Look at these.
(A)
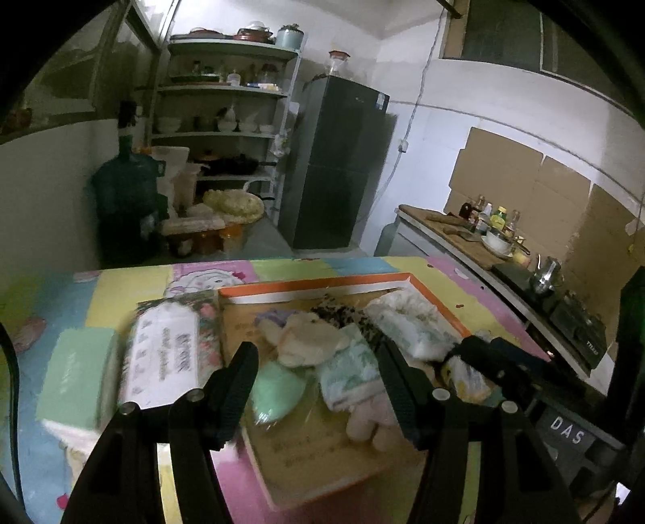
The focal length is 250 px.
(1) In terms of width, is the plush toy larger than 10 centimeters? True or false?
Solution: false
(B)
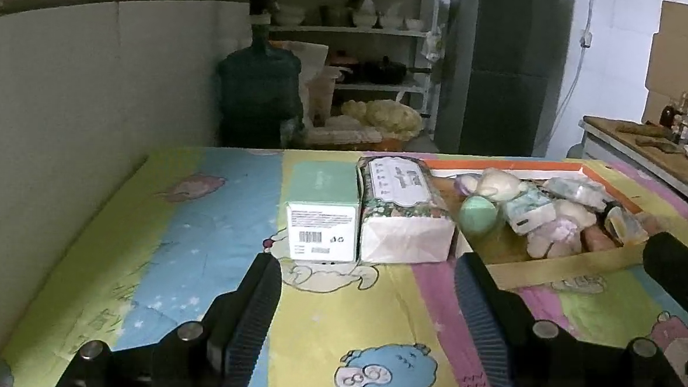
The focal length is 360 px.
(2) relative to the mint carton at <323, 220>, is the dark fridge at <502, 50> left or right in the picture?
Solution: right
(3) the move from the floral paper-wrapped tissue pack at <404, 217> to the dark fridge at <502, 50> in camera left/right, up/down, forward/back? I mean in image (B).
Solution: right 76.3 centimeters, then up 73.0 centimeters, then forward 165.7 centimeters
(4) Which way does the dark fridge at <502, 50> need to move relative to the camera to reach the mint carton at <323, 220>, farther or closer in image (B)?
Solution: closer
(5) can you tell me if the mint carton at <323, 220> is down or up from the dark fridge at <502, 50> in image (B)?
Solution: down
